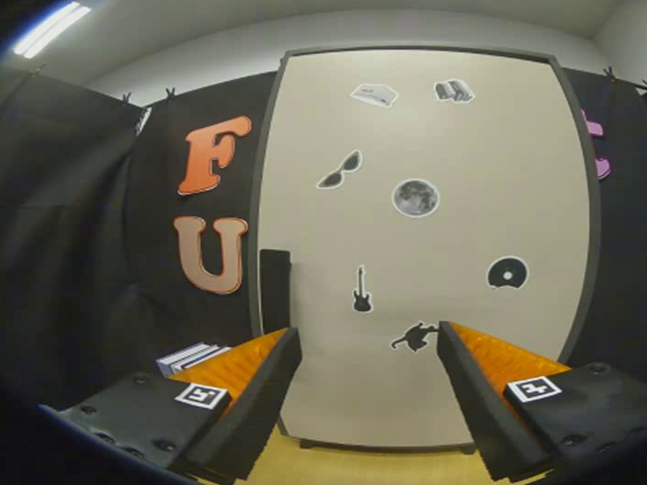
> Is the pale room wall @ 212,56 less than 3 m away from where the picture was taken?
Yes
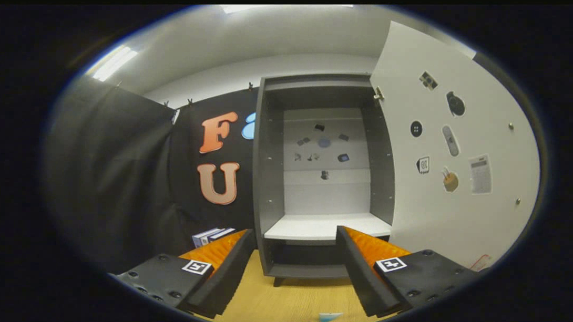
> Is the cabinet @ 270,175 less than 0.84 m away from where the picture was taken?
Yes
